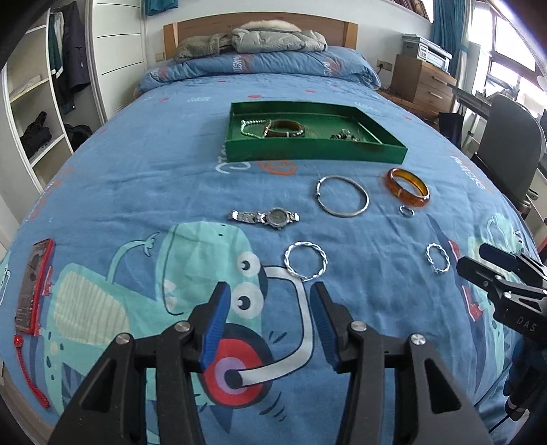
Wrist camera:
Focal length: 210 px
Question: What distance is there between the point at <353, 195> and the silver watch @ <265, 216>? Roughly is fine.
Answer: 115 millimetres

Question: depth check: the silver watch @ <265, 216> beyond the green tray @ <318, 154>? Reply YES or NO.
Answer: NO

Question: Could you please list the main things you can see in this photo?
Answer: Bed, patterned cover, green box, bracelets, watch, rings, red object, shelves, chair, drawers, black grippers.

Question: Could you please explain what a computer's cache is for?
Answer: A cache keeps frequently used data close at hand so that the computer can get to it more quickly.

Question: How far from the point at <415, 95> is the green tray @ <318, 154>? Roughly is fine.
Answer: 1727 millimetres

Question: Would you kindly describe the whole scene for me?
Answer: This is a bedroom seen from above the foot of a bed with a wooden headboard and a cartoon-patterned cover. Several pieces of jewellery and other small items are spread out on the bed. White shelving stands on the left, and a dark chair and wooden drawers are on the right.

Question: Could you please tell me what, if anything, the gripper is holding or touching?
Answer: The gripper does not appear to be holding anything; its black fingers are open above the bed.

